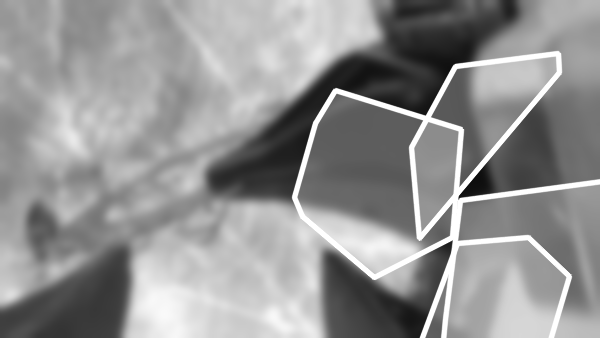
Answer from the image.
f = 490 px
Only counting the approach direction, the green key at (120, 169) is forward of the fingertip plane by 13.5 cm.
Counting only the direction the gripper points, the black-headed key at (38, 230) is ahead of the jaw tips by 9.2 cm.
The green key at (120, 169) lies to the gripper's left.
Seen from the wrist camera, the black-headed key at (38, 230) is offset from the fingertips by 12.1 cm to the left.
